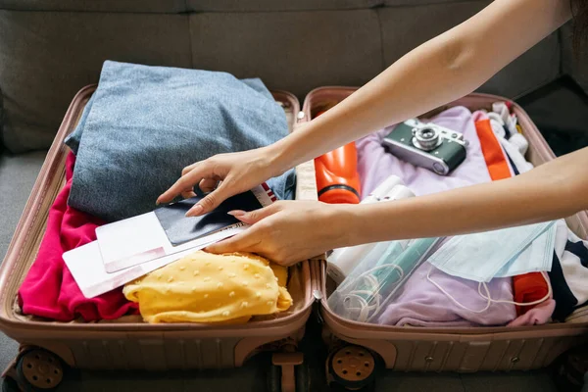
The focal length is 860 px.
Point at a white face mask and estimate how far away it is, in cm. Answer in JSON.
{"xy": [498, 253], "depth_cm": 126.3}
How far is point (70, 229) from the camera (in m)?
1.246
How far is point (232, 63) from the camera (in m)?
1.560
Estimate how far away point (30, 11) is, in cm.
147.7
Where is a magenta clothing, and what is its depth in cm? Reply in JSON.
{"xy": [54, 272], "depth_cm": 119.9}
